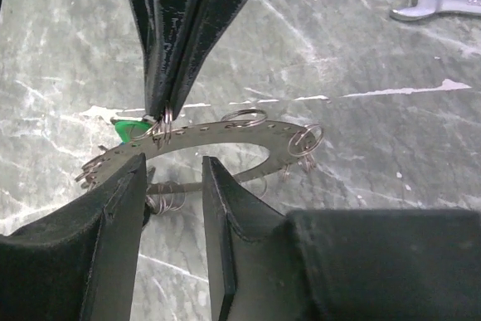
Q: How far do I shift left or right to line up with the wrench at (436, 1)? Give it in inches. Answer in JSON. Positive means left.
A: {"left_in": -8.8}
Q: How far should the end effector advance along its axis to be level with the wrench at (436, 1)? Give it in inches. Answer in JSON.
A: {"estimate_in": 7.9}
